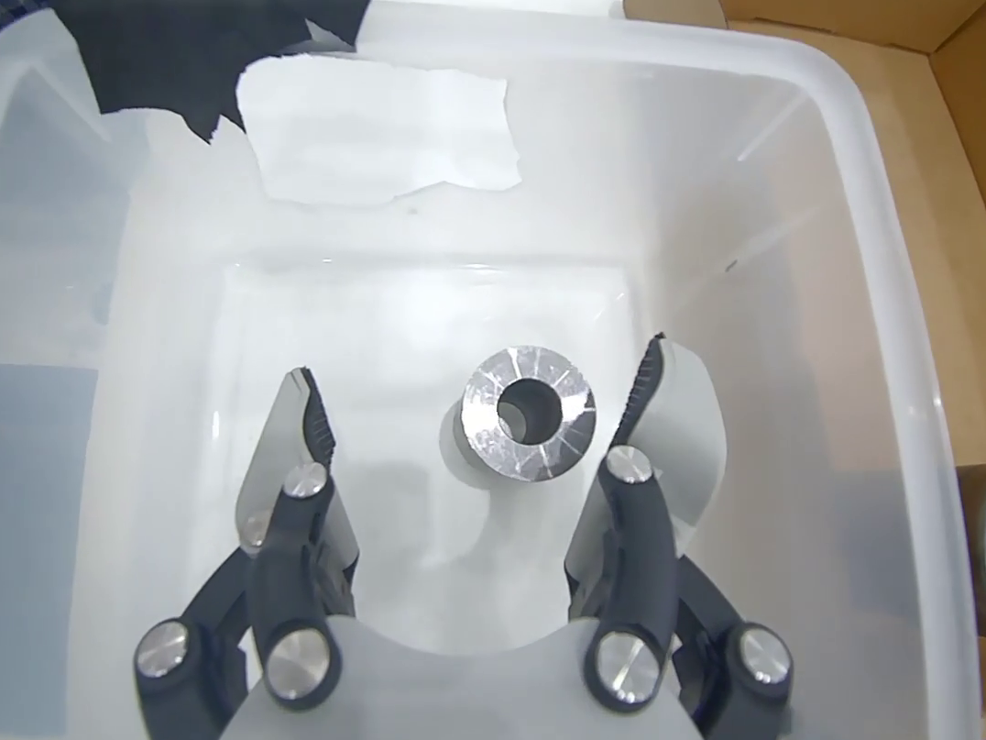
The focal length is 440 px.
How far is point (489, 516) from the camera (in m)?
0.162
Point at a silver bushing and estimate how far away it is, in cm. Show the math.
Pixel: (554, 446)
Edge pixels: (464, 388), (591, 439)
Size in pixels = √((591 − 464)² + (439 − 388)²) = 137 px
Actual size ≈ 3.8 cm
Depth = focal length × actual size ÷ size in pixels = 440 × 3.8 ÷ 137 = 12.2 cm
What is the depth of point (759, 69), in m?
0.096
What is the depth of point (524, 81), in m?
0.101
